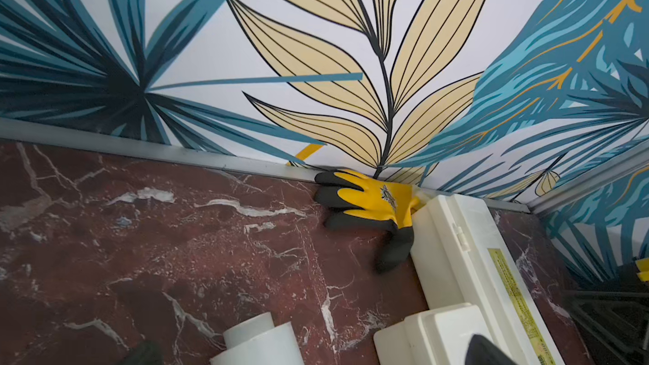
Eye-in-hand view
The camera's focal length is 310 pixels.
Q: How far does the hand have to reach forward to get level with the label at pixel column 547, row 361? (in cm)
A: 14.8 centimetres or so.
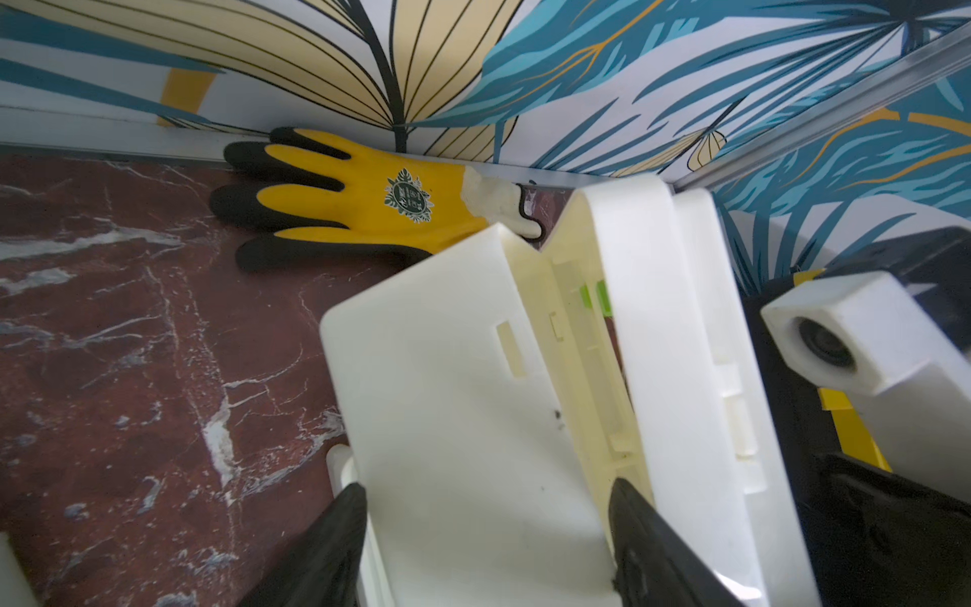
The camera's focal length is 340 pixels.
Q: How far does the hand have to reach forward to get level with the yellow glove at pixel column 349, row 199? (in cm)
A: 18.4 centimetres or so.
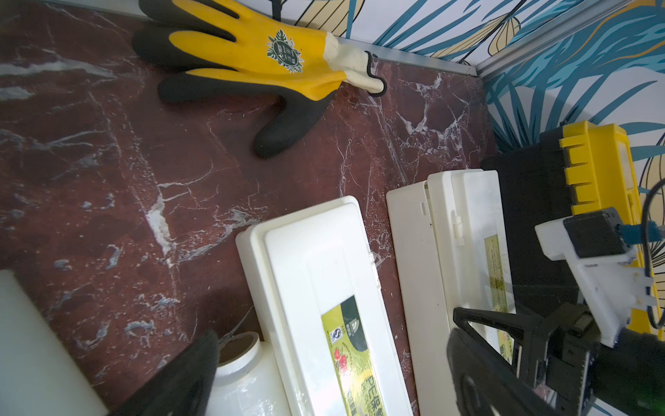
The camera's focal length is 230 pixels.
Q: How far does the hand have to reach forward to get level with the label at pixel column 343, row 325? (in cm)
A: 4.6 centimetres or so.
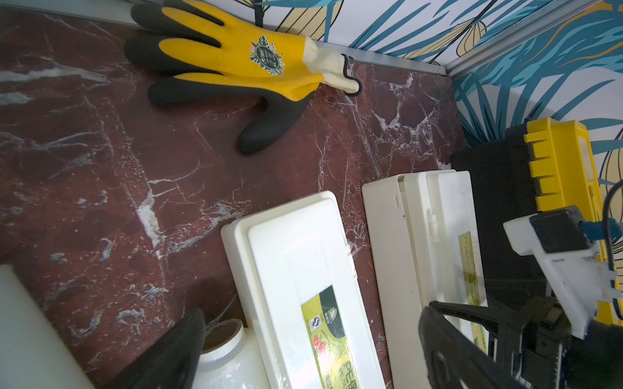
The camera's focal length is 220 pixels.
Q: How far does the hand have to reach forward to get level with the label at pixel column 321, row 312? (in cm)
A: 4.3 centimetres or so.
